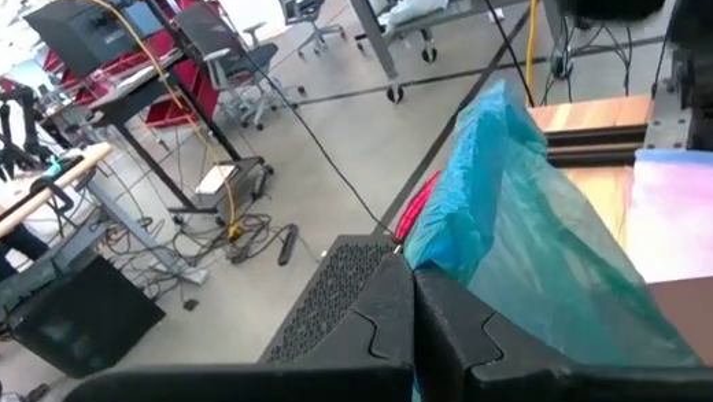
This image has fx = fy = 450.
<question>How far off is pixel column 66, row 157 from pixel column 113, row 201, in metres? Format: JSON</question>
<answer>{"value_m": 0.338}</answer>
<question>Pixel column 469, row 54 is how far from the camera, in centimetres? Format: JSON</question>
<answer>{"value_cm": 320.6}</answer>
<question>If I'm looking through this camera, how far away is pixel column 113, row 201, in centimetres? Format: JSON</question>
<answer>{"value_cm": 233.9}</answer>
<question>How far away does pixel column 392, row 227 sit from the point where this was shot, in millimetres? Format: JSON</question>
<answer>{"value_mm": 2096}</answer>
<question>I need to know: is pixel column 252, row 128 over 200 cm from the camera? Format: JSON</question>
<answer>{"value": true}</answer>
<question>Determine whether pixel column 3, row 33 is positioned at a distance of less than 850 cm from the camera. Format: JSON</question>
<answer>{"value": true}</answer>
